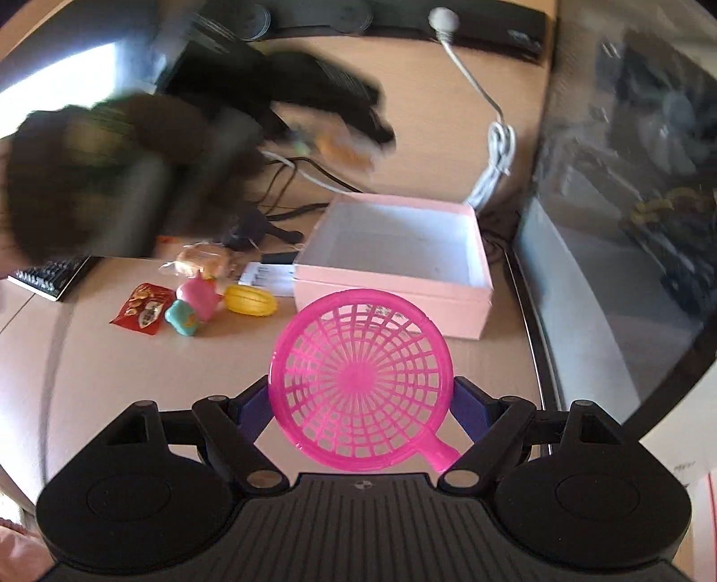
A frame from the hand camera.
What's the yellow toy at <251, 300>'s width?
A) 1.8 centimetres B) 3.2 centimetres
B
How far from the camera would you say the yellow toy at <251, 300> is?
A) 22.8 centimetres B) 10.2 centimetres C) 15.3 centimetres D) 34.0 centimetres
D
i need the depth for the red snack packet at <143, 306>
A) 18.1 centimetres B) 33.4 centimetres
B
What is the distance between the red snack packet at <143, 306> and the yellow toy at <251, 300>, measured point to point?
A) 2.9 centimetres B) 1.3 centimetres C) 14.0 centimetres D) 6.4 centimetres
C
